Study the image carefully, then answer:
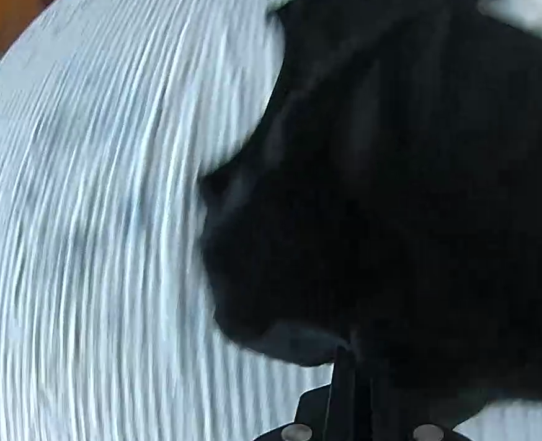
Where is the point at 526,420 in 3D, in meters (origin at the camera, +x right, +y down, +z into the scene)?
(0.146, 0.118, 0.162)

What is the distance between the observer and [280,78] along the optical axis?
279mm

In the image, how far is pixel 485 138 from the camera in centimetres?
23.8

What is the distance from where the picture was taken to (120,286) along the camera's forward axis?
0.223 meters

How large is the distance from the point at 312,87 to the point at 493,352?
0.216 metres

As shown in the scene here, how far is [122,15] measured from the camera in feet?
1.131

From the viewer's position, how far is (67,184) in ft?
0.852

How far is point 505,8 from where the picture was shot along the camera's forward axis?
12.62 inches

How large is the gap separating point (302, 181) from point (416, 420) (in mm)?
175

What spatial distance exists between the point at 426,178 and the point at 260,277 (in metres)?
0.122

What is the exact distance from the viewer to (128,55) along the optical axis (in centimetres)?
31.2

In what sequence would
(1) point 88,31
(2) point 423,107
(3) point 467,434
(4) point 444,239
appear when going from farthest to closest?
1. (1) point 88,31
2. (2) point 423,107
3. (4) point 444,239
4. (3) point 467,434

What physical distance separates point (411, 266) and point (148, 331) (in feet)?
0.523

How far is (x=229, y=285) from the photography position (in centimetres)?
21.1

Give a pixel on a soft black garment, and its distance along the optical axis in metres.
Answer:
(484,190), 0.222 metres

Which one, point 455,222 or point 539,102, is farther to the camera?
point 539,102

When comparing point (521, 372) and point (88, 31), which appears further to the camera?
point (88, 31)

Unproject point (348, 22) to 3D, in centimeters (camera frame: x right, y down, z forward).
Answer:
(5.9, -17.7, 29.8)
